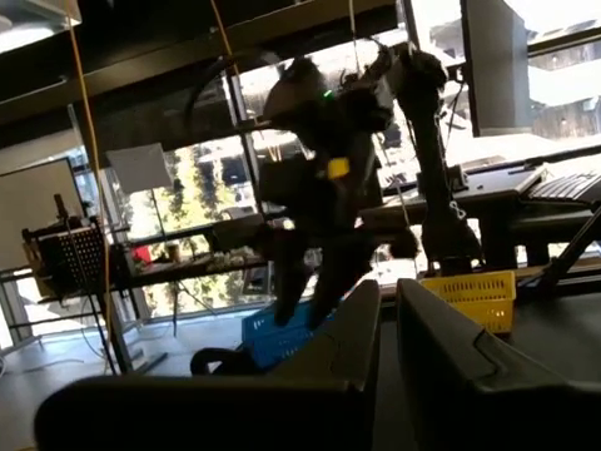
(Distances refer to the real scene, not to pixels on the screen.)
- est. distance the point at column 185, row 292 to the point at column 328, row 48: 2.44 metres
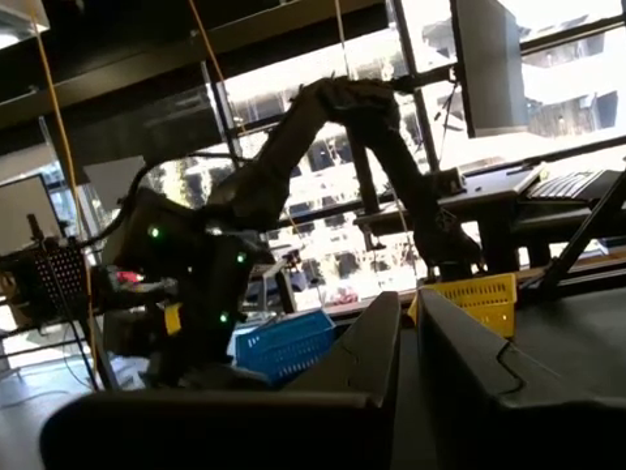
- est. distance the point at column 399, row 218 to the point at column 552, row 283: 0.52 metres
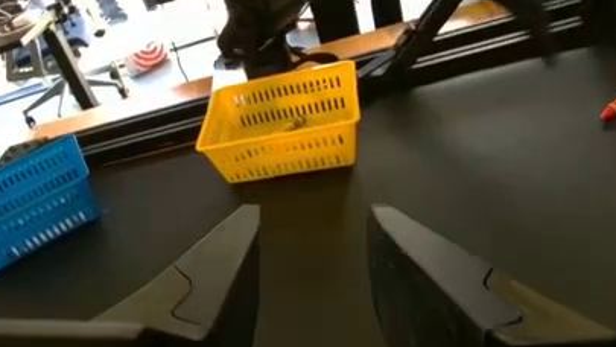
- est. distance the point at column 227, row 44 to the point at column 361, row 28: 0.39 metres
